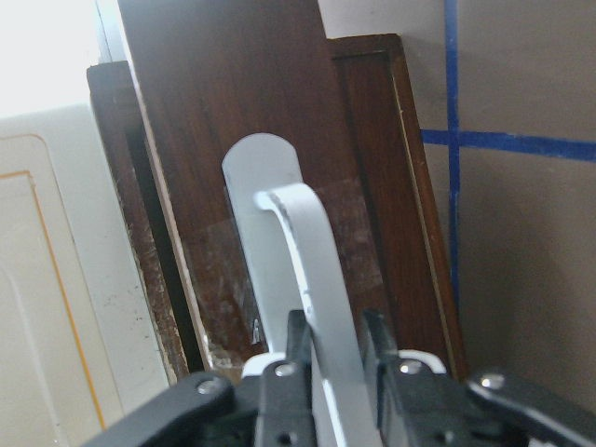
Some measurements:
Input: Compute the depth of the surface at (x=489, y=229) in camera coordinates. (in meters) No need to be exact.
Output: 0.28 m
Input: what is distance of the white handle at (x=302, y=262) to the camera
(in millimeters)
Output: 134 mm
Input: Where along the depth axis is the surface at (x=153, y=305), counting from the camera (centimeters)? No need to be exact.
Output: 25 cm
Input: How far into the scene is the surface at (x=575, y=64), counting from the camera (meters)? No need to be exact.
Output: 0.20 m
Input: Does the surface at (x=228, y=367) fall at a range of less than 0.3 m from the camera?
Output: yes
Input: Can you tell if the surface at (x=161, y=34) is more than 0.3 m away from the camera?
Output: no
